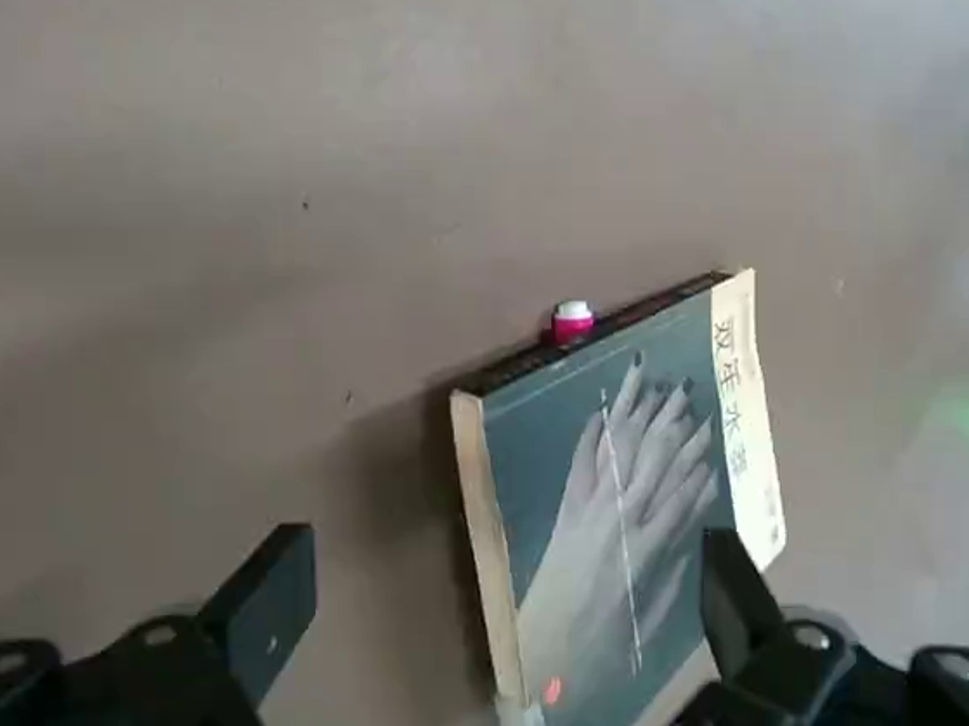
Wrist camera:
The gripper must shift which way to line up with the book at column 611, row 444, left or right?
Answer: That's right.
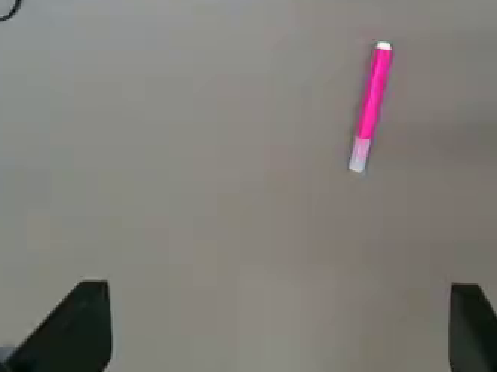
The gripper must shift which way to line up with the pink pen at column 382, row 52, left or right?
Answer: That's right.
